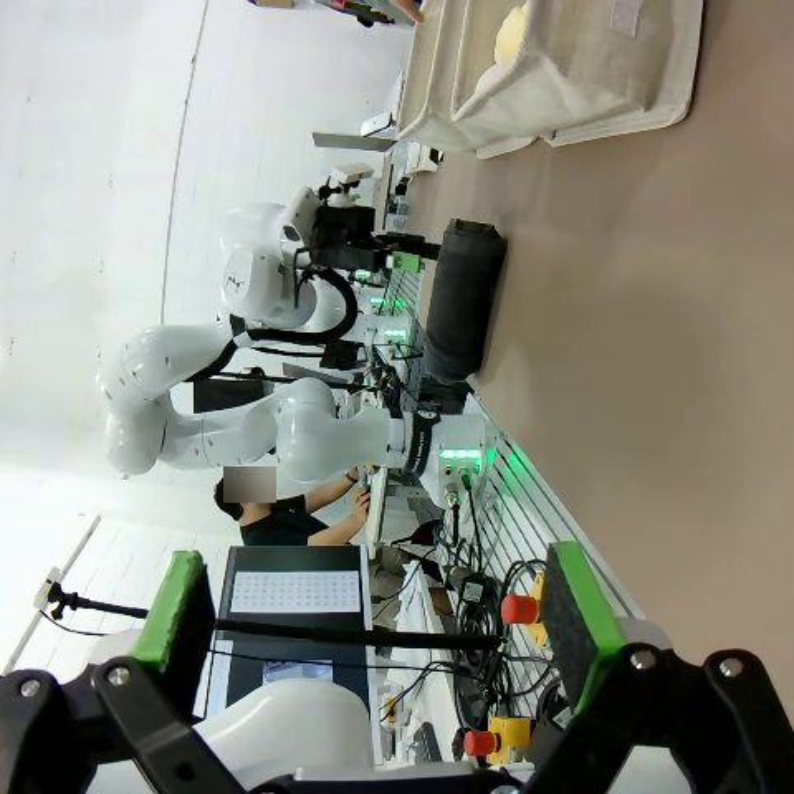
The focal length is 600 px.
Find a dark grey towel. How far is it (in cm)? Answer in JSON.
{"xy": [460, 296], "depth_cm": 73.2}
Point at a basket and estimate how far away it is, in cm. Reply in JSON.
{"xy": [606, 75], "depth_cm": 34.5}
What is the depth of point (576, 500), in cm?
47.2
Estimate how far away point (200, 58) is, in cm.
387.9
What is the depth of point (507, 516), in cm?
98.0
